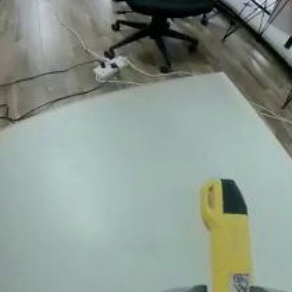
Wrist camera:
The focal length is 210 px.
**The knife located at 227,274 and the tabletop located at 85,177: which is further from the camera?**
tabletop

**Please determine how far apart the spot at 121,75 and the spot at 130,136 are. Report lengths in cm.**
133.8

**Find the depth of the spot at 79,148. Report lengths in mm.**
187

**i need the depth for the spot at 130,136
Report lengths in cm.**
19.4

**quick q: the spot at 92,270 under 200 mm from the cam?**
yes

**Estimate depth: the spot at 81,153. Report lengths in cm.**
18.4

